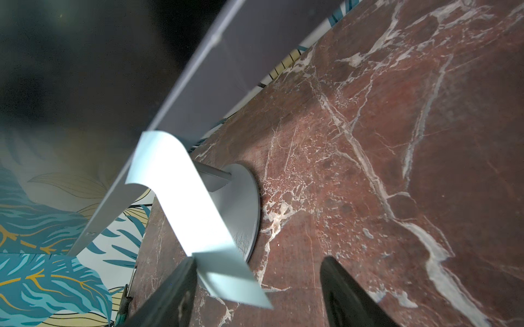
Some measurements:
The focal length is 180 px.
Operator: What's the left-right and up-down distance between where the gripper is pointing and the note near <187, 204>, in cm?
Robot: 3.1 left, 3.7 up
